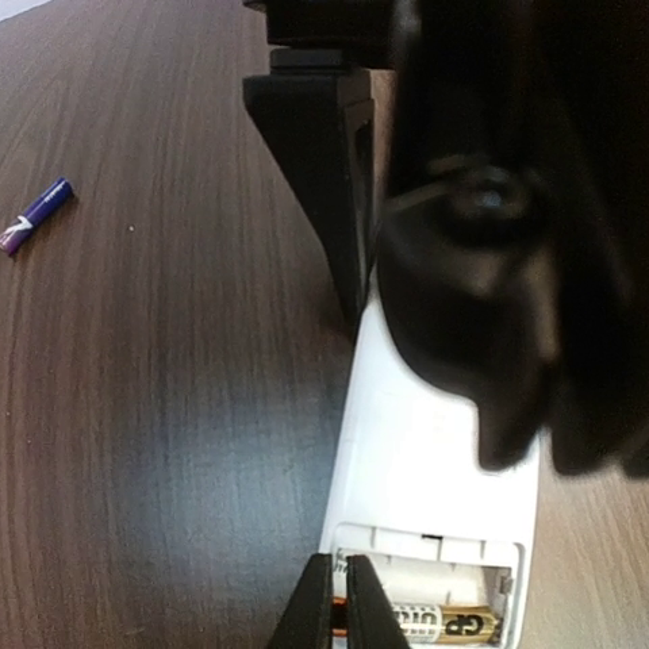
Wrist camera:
**Question:** Approaching the gold-brown battery at (454,625) to sweep it over to the purple battery at (58,192): come at it from the right or left, in camera terms?
**Answer:** Right.

**Question:** Scanning the photo from the right edge inward, does the gold-brown battery at (454,625) show up earlier than the purple battery at (58,192)?
**Answer:** Yes.

**Question:** Turn the image a quarter turn anticlockwise: which of the purple battery at (58,192) or the gold-brown battery at (454,625) is then nearer the left-hand edge?
**Answer:** The purple battery.

